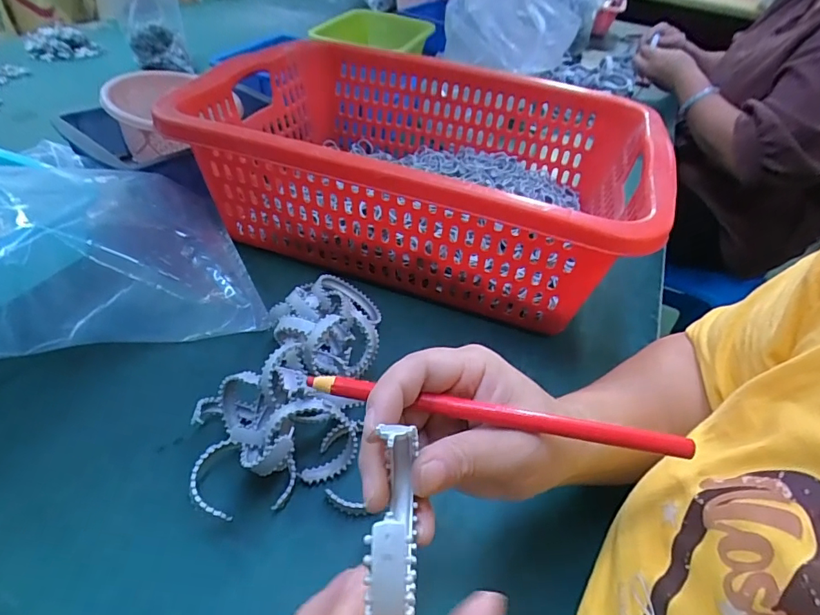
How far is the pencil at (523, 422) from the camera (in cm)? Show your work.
Edges: (305, 380), (695, 450)
Real span across the view ≈ 17.7 cm
Span in pixels = sqrt((695 - 305)^2 + (450 - 380)^2) = 396 px
Focal length ≈ 470 px
Distance = focal length * real span / span in pixels = 470 * 17.7 / 396 = 21.0 cm
